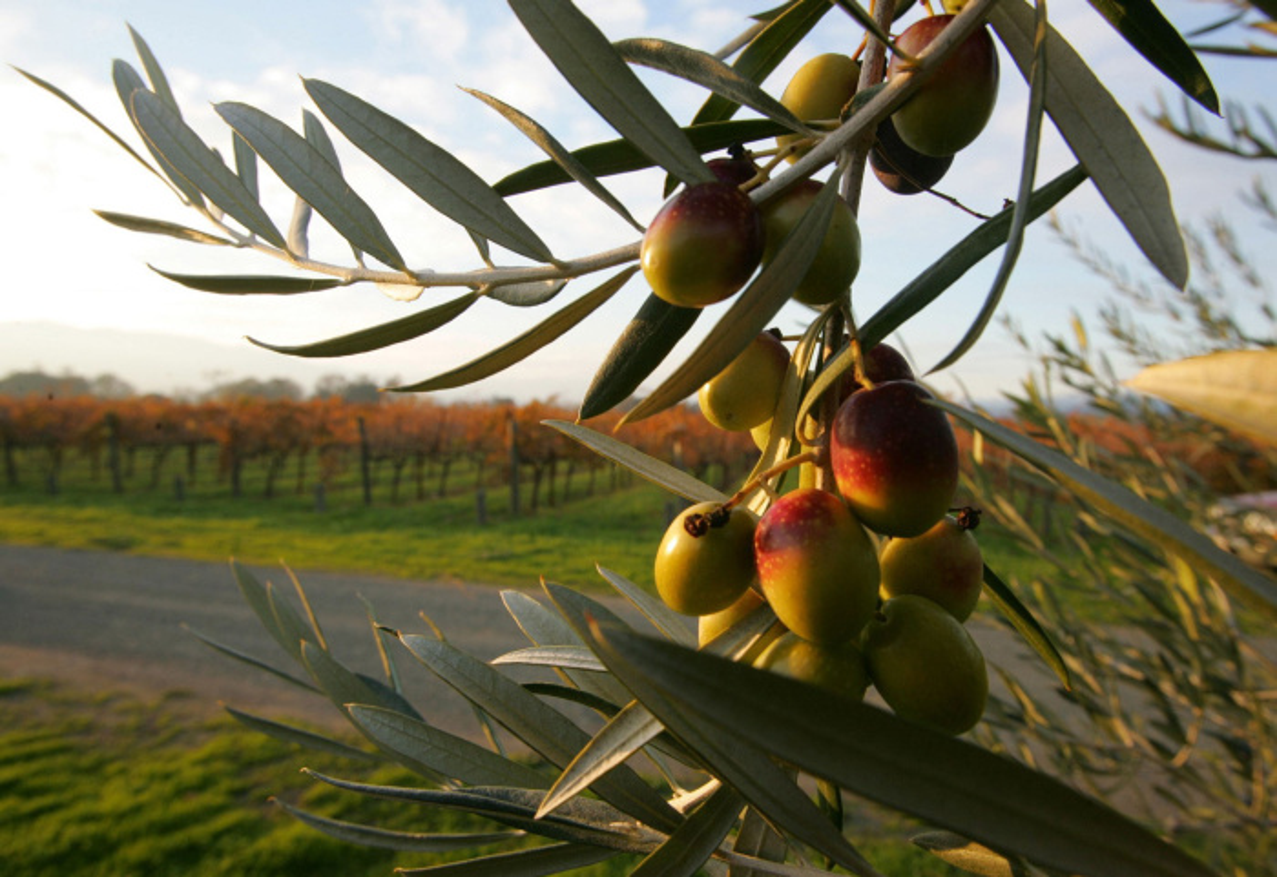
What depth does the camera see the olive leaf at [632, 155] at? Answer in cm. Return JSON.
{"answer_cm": 14.1}
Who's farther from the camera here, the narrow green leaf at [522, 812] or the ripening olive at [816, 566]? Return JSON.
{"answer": "narrow green leaf"}
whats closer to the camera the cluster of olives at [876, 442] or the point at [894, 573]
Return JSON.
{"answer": "cluster of olives at [876, 442]"}
